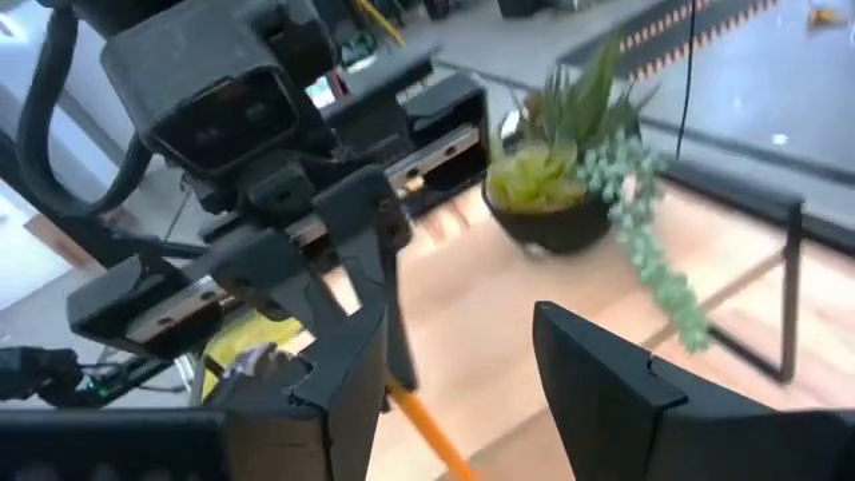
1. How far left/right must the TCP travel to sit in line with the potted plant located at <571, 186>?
8.8 cm to the right.
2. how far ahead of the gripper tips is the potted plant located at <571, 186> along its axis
19.2 cm.
